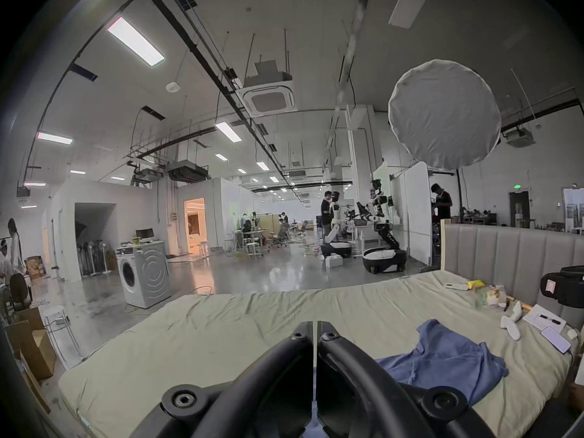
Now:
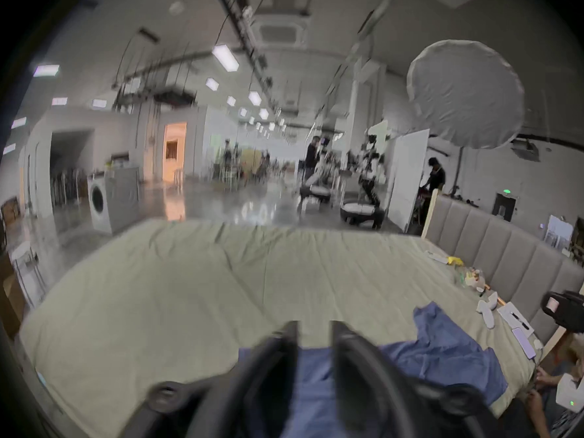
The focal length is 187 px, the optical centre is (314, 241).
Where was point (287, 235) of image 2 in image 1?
[311, 299]
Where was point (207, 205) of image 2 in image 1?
[235, 276]
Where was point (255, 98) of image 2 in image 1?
[263, 164]
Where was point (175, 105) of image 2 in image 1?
[191, 180]
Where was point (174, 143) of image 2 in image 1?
[195, 217]
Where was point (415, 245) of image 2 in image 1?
[434, 281]
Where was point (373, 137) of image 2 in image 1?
[377, 181]
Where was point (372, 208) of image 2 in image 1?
[392, 252]
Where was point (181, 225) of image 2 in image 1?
[213, 299]
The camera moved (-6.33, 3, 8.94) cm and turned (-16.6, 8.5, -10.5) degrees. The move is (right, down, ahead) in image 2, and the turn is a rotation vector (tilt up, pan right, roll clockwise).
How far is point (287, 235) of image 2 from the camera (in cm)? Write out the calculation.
Match in image 1: (311, 299)
Lens distortion: small
Corrected for the turn = (311, 299) rotated by (16.6, -8.5, 10.5) degrees = (278, 240)
Parallax in x = 278 − 287 = -9 px, too small to triangulate
Estimated depth ≈ 95.4 cm
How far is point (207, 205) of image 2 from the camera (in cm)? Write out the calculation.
Match in image 1: (235, 276)
Lens distortion: too large to triangulate
Estimated depth ≈ 316.7 cm
